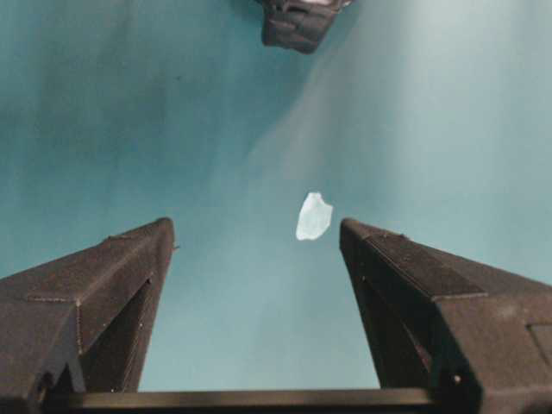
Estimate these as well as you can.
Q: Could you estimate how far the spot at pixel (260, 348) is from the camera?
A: Along the camera's viewing axis, the spot at pixel (260, 348) is 188 millimetres out.
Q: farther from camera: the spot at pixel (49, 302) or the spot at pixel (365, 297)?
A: Ranking the spot at pixel (49, 302) and the spot at pixel (365, 297) by depth, the farther comes out as the spot at pixel (365, 297).
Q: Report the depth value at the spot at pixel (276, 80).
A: The camera depth at the spot at pixel (276, 80) is 203 millimetres.
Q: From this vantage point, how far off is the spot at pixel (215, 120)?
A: Measured from the camera, the spot at pixel (215, 120) is 199 millimetres away.
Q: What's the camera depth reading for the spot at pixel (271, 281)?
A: The camera is separated from the spot at pixel (271, 281) by 192 millimetres.
